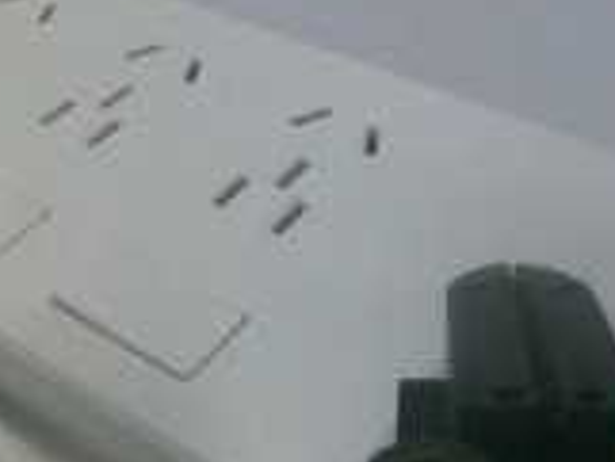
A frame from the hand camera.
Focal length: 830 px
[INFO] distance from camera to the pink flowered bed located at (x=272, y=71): Not in frame.
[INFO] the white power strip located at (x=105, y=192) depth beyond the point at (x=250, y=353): 0.030 meters.
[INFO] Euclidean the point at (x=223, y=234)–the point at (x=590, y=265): 0.059 meters.
